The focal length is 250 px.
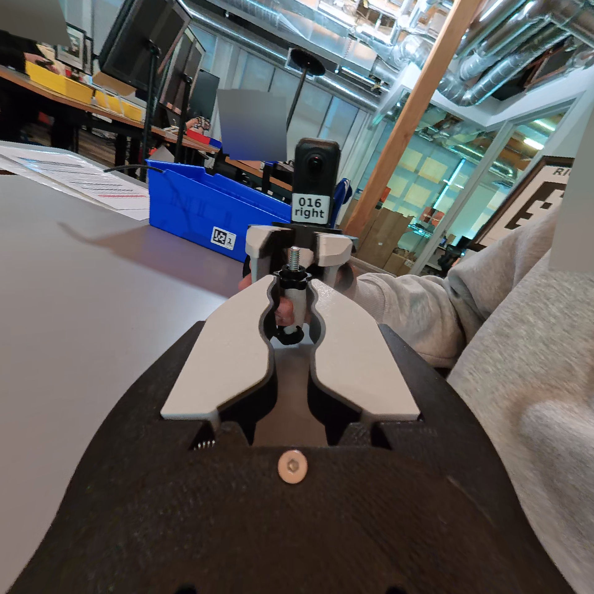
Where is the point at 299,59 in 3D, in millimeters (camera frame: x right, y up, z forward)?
(25, 2563, 2693)

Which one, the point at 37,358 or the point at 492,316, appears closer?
the point at 37,358

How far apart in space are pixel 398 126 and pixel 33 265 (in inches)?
119.12

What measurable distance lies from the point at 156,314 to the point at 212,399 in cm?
22.4

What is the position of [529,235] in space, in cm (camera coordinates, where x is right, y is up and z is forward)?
(25.4, 6.7, 27.2)

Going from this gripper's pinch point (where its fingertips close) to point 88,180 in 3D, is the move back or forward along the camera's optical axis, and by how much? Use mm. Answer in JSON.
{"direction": "forward", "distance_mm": 359}

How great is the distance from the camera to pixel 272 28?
4.32m

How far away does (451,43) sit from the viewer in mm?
2187

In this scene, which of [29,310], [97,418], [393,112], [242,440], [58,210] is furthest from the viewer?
[393,112]

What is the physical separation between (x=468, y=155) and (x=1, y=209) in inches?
249.95

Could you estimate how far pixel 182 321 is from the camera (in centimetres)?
26.1

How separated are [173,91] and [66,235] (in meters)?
1.24

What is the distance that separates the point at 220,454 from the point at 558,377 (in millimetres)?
250

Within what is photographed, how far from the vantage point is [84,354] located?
0.19 metres

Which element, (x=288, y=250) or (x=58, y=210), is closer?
(x=288, y=250)

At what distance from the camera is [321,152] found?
0.24 metres

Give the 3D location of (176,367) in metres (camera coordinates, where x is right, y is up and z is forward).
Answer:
(-0.037, -0.022, 0.076)

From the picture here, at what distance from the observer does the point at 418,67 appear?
3.32 metres

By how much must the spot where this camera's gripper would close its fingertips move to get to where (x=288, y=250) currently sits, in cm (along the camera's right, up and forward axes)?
(-0.6, 3.2, 7.7)

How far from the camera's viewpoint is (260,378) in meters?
0.07

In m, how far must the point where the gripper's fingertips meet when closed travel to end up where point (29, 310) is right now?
0.22

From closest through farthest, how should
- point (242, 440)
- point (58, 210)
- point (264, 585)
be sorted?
point (264, 585), point (242, 440), point (58, 210)

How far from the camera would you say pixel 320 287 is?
116mm

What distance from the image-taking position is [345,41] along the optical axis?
4104mm

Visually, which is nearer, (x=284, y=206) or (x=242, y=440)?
(x=242, y=440)

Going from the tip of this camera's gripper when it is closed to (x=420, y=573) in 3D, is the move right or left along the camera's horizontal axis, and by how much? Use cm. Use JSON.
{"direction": "right", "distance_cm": 2.0}

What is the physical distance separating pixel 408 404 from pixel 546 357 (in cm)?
21.0
